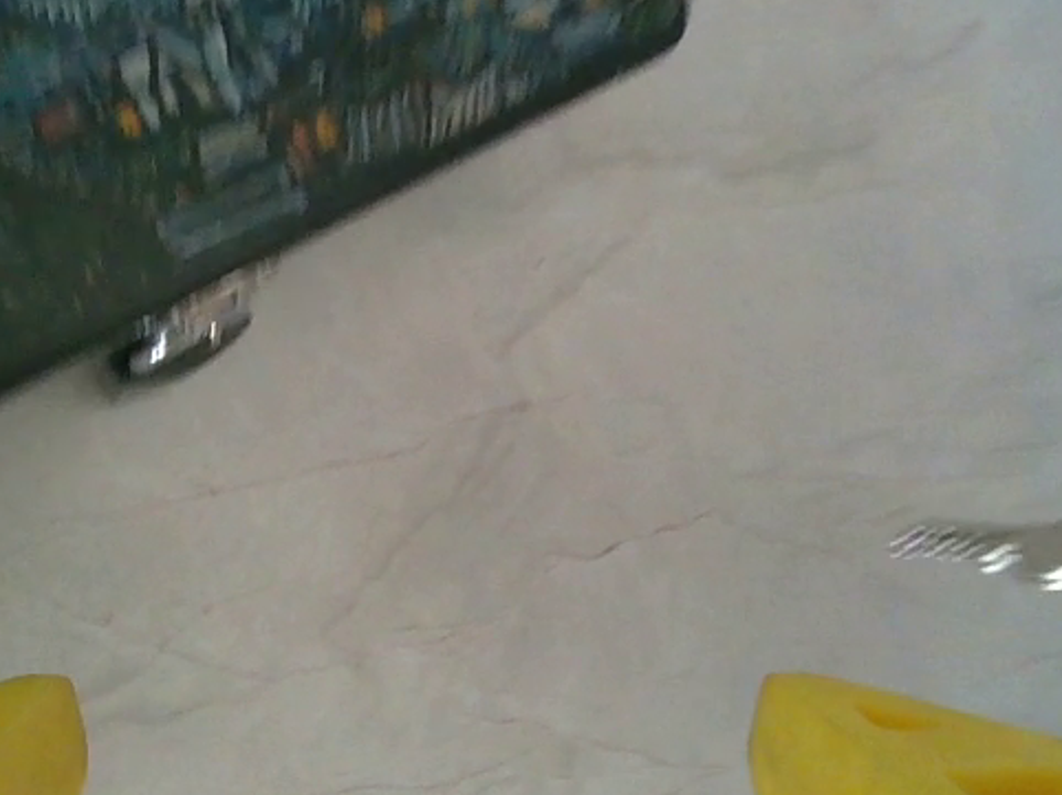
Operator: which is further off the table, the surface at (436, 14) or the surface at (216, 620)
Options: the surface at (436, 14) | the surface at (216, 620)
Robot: the surface at (436, 14)
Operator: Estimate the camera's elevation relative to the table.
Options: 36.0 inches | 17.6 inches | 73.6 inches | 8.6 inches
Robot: 8.6 inches
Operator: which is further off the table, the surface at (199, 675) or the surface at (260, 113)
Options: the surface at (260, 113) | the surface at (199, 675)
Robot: the surface at (260, 113)
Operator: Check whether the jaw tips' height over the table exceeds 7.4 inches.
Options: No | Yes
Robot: No
